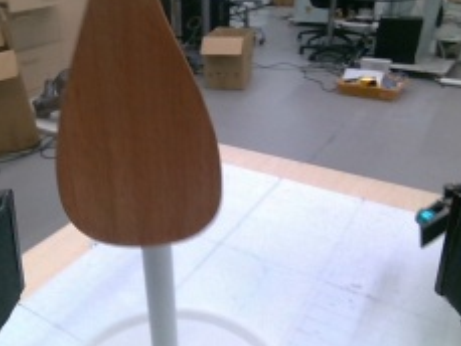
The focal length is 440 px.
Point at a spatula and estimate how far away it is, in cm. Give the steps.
Pixel: (135, 115)
Edge pixels: (57, 181), (220, 181)
Size in the image = 220 - 57 = 163 px
Actual size ≈ 7.9 cm
Distance = focal length · actual size / size in the image = 440 · 7.9 / 163 = 21.3 cm
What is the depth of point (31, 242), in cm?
159.5
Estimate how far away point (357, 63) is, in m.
3.217
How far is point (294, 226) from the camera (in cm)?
57.1
